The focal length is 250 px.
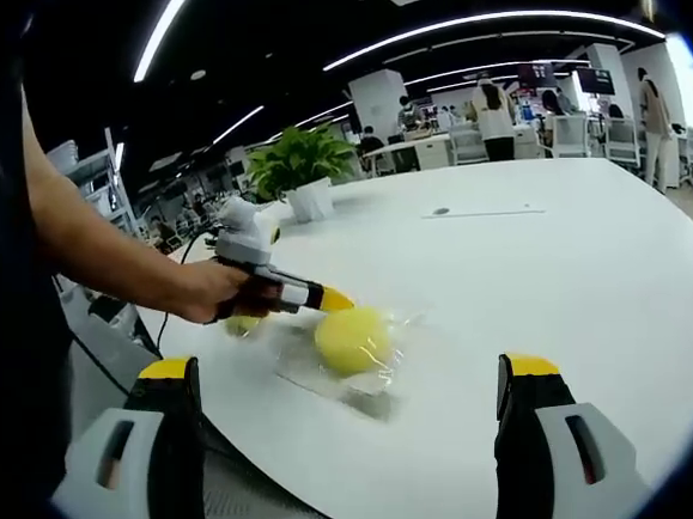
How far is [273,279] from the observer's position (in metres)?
0.278

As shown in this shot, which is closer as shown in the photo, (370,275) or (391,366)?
(391,366)

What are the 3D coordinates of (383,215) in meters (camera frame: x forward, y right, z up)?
(0.679, 0.102, 0.120)

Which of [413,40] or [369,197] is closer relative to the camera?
[369,197]

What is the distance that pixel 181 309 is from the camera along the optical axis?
240 millimetres

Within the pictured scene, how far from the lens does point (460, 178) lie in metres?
0.794

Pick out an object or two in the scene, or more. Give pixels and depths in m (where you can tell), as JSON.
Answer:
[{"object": "yellow ball", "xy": [353, 339], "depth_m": 0.246}, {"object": "potted plant", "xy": [303, 172], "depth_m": 0.769}, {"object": "clear bag", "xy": [323, 379]}, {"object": "wide white tabletop", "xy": [588, 278]}]

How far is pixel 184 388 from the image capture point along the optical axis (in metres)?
0.071

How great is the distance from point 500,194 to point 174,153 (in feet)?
20.940

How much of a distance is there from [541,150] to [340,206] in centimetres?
264.7

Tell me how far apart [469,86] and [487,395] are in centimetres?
685.0

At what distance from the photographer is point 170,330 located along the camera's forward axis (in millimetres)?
457

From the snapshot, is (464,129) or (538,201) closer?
(538,201)

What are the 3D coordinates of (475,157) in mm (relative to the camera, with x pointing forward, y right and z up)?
(2646, 1604, 1255)

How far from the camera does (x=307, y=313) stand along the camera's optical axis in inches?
14.99

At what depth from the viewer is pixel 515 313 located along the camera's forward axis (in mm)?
238

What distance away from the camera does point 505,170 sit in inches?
28.83

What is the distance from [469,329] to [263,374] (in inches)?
9.92
